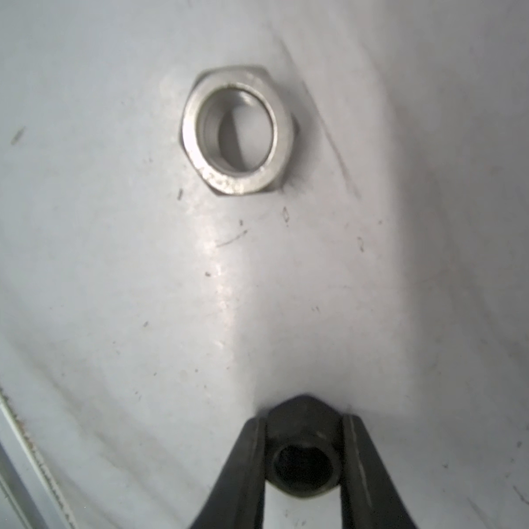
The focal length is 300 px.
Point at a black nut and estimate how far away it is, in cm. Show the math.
Location: (304, 454)
Endpoints: (266, 446), (342, 446)
Apparent size = 342 − 266 = 76 px
Real size ≈ 2.1 cm
Depth = focal length × real size ÷ apparent size = 300 × 2.1 ÷ 76 = 8.3 cm
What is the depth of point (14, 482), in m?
0.109
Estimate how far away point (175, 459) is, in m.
0.101
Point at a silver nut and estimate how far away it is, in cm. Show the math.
Location: (228, 87)
Endpoints: (181, 130), (293, 130)
Apparent size = 293 − 181 = 112 px
Real size ≈ 2.4 cm
Depth = focal length × real size ÷ apparent size = 300 × 2.4 ÷ 112 = 6.4 cm
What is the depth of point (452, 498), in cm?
10.0
